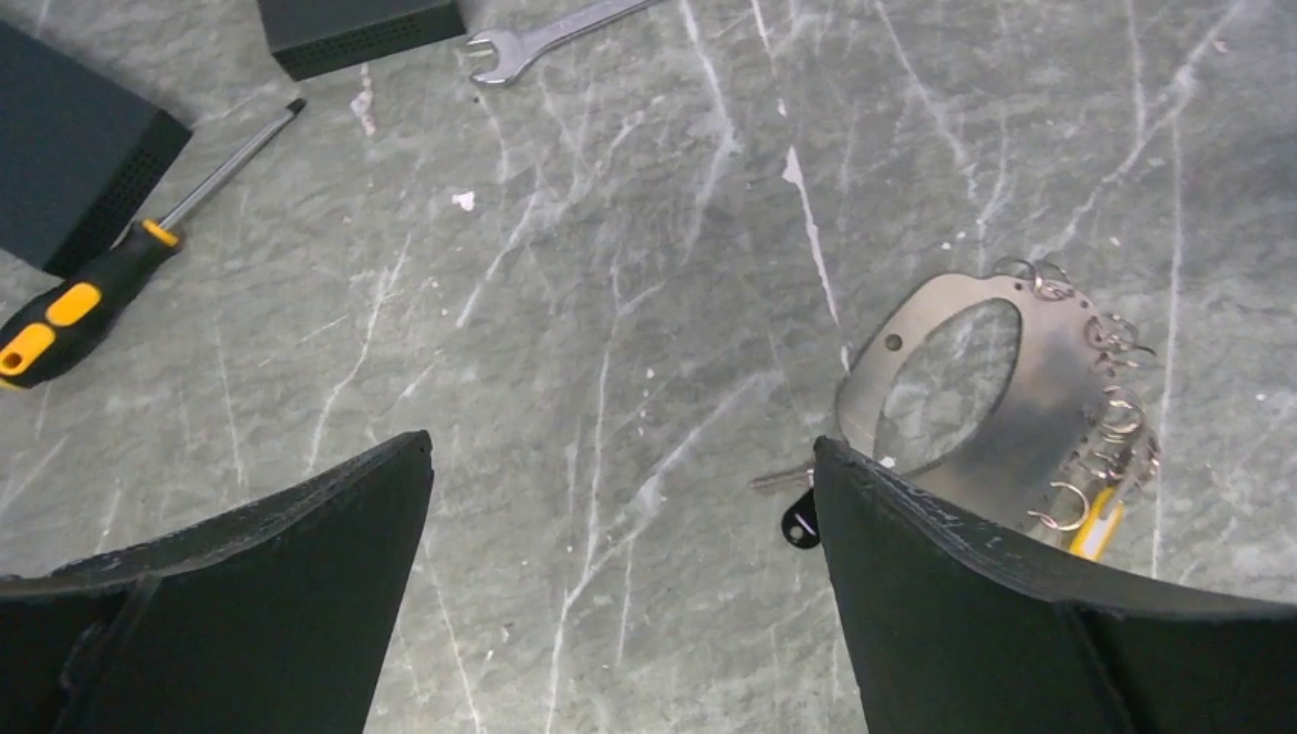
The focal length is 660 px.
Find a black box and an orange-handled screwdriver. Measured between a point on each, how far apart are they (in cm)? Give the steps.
Black box: at (326, 34), depth ≈ 34.2 cm
Orange-handled screwdriver: at (55, 329), depth ≈ 31.2 cm
Difference in the image plane ≈ 19.4 cm
Depth difference = 34.2 − 31.2 = 3.0 cm
Distance = √(difference in the image plane² + depth difference²) = √(19.4² + 3.0²) = 19.6 cm
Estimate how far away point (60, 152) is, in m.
0.327
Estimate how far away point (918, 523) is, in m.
0.094
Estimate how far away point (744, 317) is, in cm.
34.4
